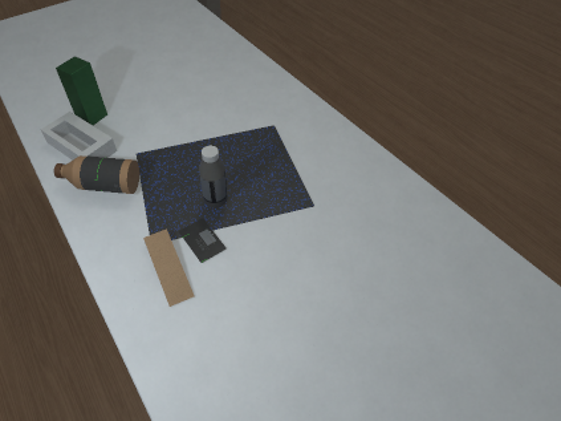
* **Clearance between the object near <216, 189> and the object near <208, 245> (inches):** 1.2
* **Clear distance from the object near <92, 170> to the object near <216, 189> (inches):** 5.5
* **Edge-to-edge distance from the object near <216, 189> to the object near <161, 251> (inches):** 3.9
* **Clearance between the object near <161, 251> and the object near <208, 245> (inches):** 0.8
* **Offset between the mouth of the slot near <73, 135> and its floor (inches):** 1.4
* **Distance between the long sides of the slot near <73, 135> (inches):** 1.6
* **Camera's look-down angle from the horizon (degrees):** 51
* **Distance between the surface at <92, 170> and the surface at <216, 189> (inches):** 9.7
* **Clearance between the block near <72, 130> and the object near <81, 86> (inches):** 0.5
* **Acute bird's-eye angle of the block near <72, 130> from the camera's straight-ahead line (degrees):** 57
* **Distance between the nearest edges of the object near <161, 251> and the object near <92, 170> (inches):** 4.4
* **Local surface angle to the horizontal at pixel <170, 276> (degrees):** 8
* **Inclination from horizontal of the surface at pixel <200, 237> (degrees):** 0
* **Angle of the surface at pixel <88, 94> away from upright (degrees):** 0
